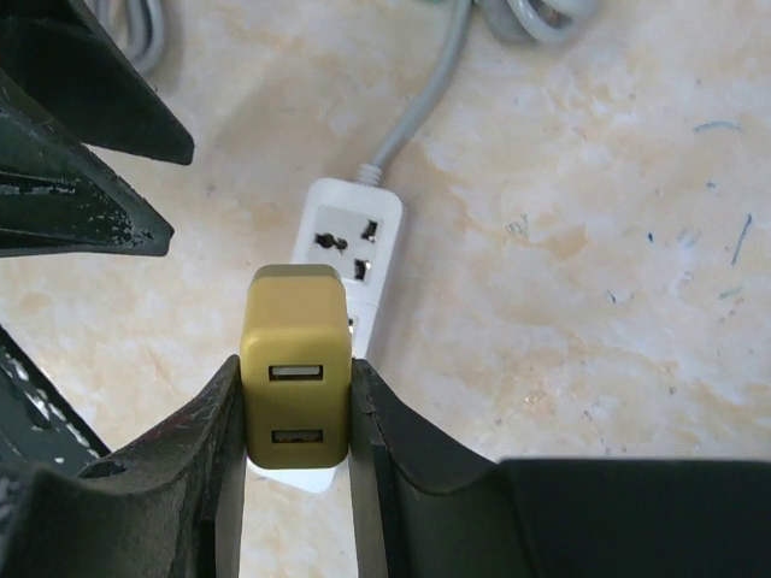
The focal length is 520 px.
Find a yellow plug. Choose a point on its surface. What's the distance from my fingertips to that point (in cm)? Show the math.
Where the fingertips would meet: pixel (304, 364), depth ≈ 14.9 cm
Yellow plug: pixel (294, 342), depth ≈ 11.7 cm
Ahead = object depth − fingertip depth = 11.7 − 14.9 = -3.2 cm
Right of the fingertips ≈ -0.1 cm
Down from the fingertips ≈ -0.9 cm
Straight-line distance = √(ahead² + right² + down²) = √((-3.2)² + (-0.1)² + (-0.9)²) = 3.3 cm
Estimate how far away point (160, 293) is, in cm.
31.6
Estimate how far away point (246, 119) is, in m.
0.298
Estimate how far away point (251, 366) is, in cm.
11.8
